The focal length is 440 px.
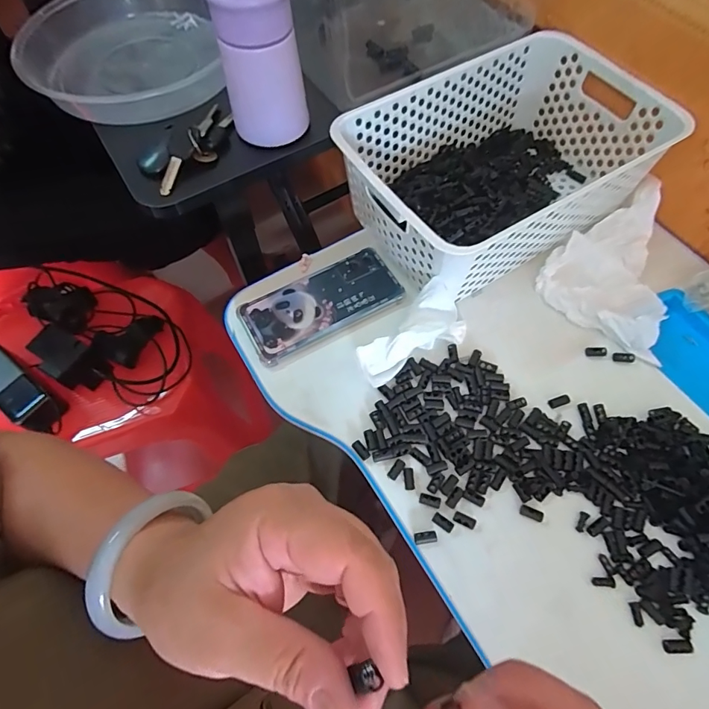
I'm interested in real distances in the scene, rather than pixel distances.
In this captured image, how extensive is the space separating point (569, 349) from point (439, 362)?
0.134m

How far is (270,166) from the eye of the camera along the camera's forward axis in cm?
43.9

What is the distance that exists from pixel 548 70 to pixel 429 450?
1.576ft

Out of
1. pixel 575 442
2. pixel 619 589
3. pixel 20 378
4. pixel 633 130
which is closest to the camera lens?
pixel 619 589

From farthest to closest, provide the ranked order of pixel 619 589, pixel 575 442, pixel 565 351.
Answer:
1. pixel 565 351
2. pixel 575 442
3. pixel 619 589

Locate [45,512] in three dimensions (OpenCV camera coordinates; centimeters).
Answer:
(-18.4, 9.4, 26.5)

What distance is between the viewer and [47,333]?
620 millimetres

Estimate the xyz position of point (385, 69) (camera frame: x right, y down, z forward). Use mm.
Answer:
(36, -329, 512)

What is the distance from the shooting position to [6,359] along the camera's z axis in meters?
0.620

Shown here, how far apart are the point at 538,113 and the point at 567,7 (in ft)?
0.401

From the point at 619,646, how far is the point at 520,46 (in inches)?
23.71

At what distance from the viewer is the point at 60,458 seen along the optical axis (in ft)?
0.974

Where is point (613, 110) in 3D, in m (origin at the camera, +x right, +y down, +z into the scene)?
(0.297, -0.278, 0.502)

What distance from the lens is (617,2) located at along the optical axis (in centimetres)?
49.7

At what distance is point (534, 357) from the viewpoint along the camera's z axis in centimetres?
43.9

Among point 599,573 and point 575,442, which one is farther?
point 575,442

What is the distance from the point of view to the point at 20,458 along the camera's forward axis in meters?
0.295

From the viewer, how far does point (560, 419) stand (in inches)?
16.05

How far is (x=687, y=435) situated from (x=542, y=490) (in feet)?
0.483

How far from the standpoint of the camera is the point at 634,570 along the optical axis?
1.147ft

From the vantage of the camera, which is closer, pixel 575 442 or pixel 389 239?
pixel 575 442

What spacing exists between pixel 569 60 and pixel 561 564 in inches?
21.43

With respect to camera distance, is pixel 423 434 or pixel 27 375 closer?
pixel 423 434
